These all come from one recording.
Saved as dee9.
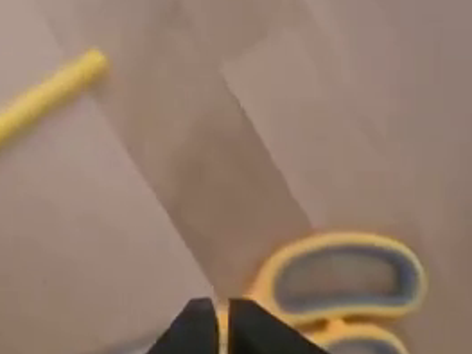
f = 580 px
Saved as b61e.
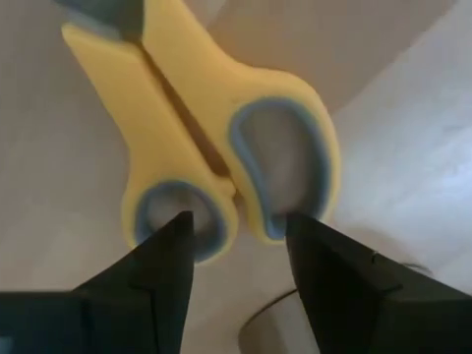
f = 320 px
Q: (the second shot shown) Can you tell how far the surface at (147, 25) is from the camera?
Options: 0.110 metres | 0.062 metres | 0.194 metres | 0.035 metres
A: 0.062 metres
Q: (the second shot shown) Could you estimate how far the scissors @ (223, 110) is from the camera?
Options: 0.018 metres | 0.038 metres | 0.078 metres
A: 0.078 metres
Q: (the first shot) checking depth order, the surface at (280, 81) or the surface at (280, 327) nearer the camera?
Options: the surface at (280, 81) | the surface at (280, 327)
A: the surface at (280, 327)
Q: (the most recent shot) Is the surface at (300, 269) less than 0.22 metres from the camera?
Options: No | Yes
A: Yes
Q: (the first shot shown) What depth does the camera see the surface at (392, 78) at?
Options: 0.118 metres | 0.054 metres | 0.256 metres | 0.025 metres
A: 0.256 metres
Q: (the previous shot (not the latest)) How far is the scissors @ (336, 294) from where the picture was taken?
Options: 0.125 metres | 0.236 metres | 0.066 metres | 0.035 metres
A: 0.236 metres
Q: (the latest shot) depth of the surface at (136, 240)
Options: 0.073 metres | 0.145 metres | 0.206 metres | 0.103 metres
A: 0.103 metres
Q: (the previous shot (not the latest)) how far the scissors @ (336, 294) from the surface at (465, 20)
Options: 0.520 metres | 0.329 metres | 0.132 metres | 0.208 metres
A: 0.132 metres
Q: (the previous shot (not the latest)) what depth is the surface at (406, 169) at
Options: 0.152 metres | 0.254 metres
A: 0.254 metres
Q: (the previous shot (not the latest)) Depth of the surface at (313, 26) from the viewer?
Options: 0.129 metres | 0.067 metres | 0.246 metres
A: 0.246 metres
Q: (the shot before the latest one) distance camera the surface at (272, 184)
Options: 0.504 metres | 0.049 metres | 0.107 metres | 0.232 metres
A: 0.232 metres
